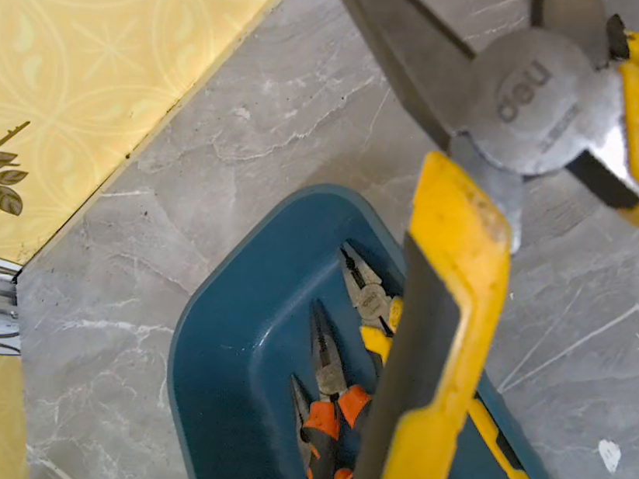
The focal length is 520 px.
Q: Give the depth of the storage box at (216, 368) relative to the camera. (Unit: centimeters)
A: 34.4 cm
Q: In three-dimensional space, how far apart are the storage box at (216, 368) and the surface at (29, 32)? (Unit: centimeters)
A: 32.3 cm
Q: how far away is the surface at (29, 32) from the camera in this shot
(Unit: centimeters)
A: 47.0 cm
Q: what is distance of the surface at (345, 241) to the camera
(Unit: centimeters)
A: 33.4 cm
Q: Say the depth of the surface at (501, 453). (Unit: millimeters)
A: 241 mm
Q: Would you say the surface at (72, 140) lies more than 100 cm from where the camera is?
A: no
